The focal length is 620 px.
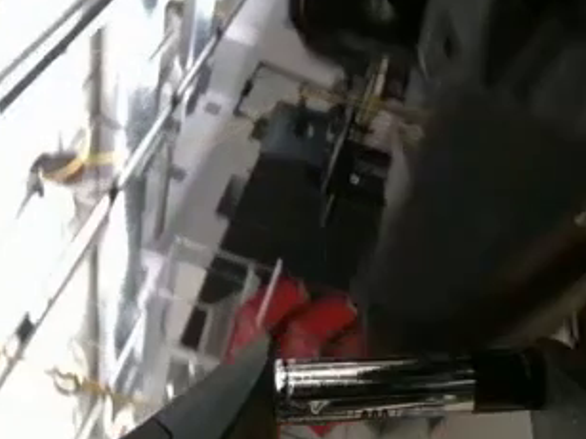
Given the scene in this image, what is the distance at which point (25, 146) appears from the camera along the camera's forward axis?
14.030ft

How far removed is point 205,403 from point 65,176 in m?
4.746

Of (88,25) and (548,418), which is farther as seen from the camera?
(88,25)

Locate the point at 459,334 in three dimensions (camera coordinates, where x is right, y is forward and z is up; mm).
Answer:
(33, 119, -23)

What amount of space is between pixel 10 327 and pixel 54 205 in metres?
0.886

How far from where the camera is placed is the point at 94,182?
15.533ft

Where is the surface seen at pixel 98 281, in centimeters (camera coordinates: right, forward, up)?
(-142.8, 475.6, -46.9)

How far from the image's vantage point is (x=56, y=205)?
15.056 ft

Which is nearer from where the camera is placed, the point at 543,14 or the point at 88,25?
the point at 543,14

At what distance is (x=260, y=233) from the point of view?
4.711 metres

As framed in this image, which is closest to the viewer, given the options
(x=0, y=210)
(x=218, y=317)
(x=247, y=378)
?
(x=247, y=378)

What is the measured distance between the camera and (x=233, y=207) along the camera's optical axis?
4.751 metres

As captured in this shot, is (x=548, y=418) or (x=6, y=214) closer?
(x=548, y=418)

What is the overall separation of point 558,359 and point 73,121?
4801 mm

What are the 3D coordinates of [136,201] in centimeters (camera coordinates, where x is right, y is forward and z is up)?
(-115.5, 481.7, 12.8)

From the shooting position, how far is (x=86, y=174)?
184.37 inches

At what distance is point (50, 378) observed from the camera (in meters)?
4.443

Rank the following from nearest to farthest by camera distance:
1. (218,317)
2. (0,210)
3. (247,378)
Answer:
(247,378) < (0,210) < (218,317)

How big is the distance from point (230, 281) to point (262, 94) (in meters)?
1.439

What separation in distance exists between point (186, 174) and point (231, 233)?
57.1cm

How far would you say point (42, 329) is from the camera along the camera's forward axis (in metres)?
4.497

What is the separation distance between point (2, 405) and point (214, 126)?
2.404 metres

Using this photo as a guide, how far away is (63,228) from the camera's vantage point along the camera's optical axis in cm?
468.8
